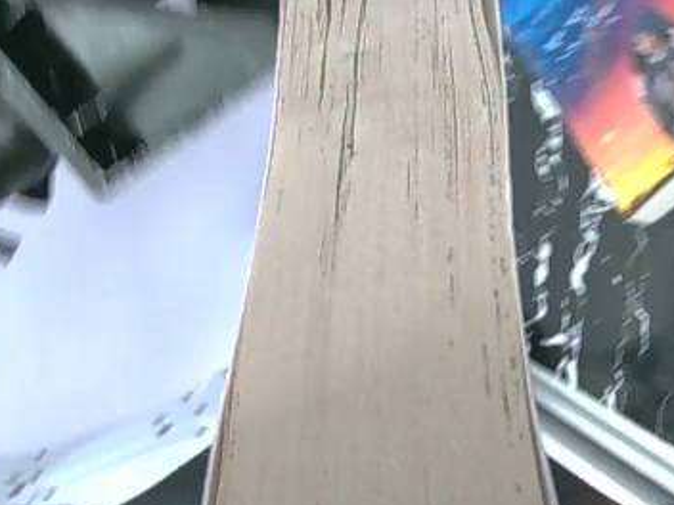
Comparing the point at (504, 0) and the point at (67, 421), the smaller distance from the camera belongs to the point at (504, 0).
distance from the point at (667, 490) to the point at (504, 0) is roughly 43.5 cm
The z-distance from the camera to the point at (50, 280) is 78.7 cm.
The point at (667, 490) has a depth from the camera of 7.9 cm.
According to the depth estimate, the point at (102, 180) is 25.6 cm from the camera.
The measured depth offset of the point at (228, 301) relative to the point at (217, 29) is 65.7 cm.
